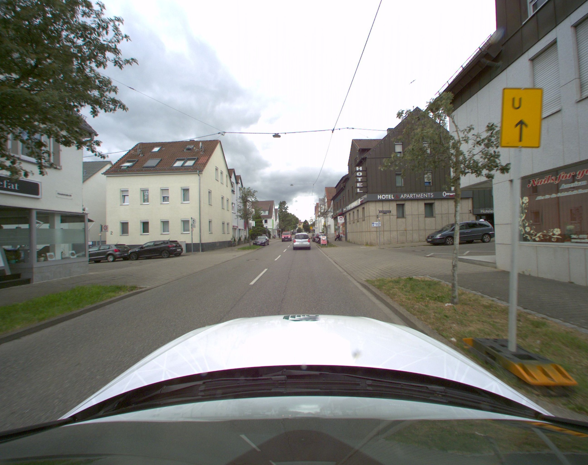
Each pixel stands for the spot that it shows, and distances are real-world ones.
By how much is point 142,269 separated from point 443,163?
12867mm

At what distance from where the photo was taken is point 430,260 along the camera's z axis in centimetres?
980

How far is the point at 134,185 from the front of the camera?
20985mm

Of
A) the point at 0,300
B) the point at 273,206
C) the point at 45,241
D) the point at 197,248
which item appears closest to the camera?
the point at 0,300

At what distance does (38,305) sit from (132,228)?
1861 cm

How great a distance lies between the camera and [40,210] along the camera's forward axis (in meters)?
7.90

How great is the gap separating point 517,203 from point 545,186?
28.3 inches

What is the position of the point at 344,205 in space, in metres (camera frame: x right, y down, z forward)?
(6.75, -3.73, 31.87)

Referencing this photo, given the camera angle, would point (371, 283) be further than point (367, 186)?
No

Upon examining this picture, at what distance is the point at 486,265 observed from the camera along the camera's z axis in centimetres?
764

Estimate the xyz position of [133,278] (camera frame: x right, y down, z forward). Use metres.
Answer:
(-6.40, 1.81, 8.53)

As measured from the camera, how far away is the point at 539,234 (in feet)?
19.9

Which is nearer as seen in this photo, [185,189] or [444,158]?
[444,158]

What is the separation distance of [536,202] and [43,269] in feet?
53.3

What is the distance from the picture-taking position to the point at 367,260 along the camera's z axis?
37.6 ft

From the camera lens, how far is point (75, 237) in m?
9.14

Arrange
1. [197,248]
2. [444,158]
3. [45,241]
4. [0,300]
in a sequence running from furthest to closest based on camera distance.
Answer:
[197,248] → [45,241] → [0,300] → [444,158]

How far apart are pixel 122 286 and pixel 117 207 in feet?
61.6

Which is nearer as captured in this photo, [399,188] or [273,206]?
[399,188]

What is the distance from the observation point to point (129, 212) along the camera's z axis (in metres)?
20.9

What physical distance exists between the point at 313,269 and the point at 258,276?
2.46m

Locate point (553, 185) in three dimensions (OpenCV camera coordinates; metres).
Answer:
(6.88, -1.22, 5.93)

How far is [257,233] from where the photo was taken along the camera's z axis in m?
58.6
